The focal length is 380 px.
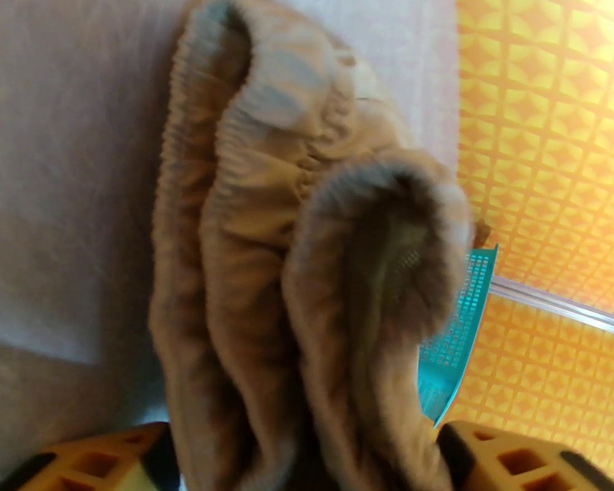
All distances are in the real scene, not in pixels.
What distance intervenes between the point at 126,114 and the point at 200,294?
0.130ft

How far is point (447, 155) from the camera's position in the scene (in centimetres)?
45.2

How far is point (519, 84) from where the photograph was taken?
1.296 ft

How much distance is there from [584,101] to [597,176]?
0.152 m

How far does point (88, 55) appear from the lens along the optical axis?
0.052m

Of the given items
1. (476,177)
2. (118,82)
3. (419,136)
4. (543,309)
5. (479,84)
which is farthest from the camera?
(543,309)

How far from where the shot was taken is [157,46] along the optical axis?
0.066 meters

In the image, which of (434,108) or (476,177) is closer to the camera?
(434,108)

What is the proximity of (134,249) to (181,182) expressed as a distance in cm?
2.2

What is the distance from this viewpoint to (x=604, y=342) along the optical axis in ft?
2.339

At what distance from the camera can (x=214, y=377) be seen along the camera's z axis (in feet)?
0.226

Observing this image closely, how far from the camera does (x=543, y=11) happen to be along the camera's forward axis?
0.282 metres

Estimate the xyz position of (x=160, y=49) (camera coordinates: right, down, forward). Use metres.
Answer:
(-0.031, -0.042, 0.067)

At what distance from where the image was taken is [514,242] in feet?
2.352

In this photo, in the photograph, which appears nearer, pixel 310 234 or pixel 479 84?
pixel 310 234

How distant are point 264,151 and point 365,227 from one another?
0.080ft

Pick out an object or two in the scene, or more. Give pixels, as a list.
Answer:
- gathered elastic band [254,187]

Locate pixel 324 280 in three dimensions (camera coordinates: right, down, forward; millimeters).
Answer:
(3, 6, 67)
